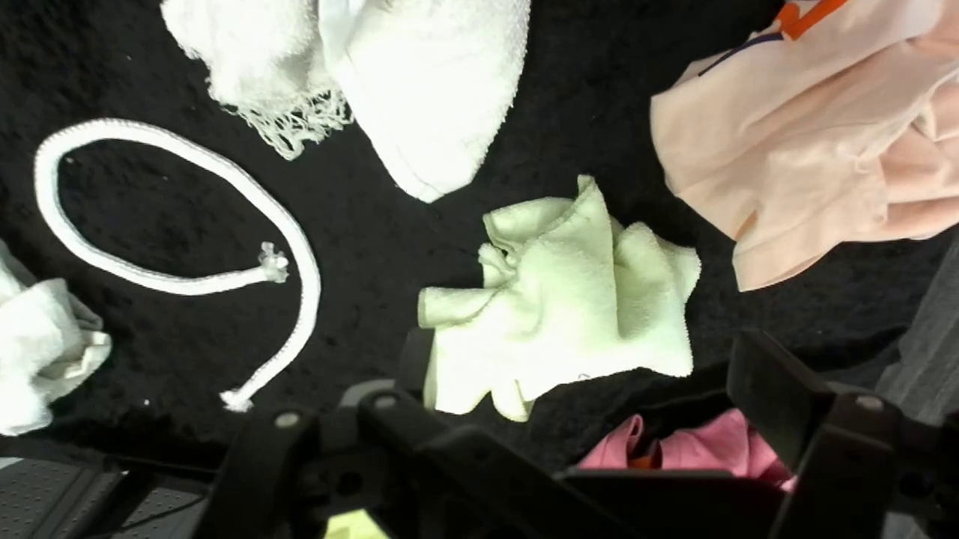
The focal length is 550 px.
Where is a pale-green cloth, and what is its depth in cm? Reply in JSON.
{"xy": [569, 299], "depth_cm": 32.9}
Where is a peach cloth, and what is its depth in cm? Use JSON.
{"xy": [817, 165], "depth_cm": 27.1}
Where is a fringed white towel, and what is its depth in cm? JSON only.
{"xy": [449, 97], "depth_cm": 31.8}
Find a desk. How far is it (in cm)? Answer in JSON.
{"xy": [367, 248], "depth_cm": 41.8}
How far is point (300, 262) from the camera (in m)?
0.424
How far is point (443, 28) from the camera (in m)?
0.285
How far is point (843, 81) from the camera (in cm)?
26.9
